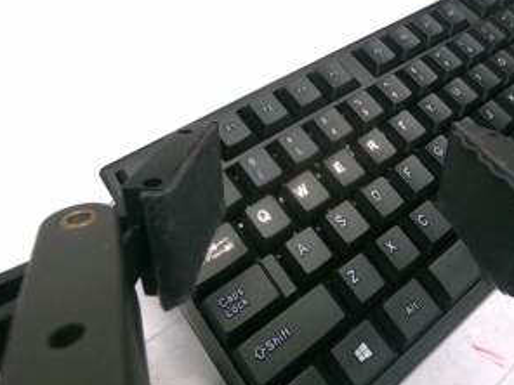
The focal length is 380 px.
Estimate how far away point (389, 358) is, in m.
0.127
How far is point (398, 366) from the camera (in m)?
0.128
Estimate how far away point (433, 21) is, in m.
0.202
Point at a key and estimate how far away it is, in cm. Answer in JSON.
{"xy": [303, 326], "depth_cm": 12.6}
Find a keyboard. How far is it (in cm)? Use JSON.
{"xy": [341, 283], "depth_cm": 13.5}
